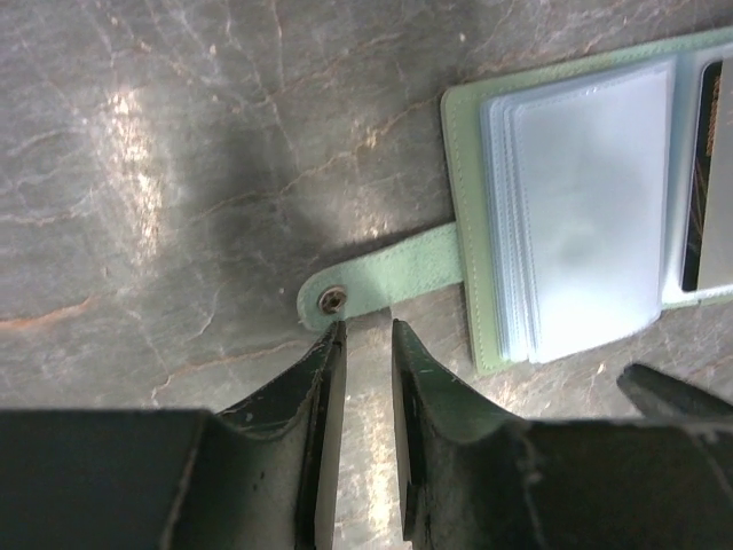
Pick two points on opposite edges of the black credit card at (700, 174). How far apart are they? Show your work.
Actual size ≈ 8.3 cm
Endpoints: (688, 290), (713, 61)
Size in the image = sqrt((713 - 688)^2 + (290 - 61)^2) = 230 px
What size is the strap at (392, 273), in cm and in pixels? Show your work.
Actual size ≈ 5.7 cm
Endpoints: (297, 307), (458, 251)
Size in the image = sqrt((458 - 297)^2 + (307 - 251)^2) = 170 px
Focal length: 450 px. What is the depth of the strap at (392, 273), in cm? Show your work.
Depth = focal length * actual size / size in the image = 450 * 5.7 / 170 = 15.1 cm
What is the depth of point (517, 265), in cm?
15.0
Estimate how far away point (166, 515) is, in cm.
2.9
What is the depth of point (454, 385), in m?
0.092
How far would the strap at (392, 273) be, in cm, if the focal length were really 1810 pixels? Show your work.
Depth = focal length * actual size / size in the image = 1810 * 5.7 / 170 = 60.7 cm
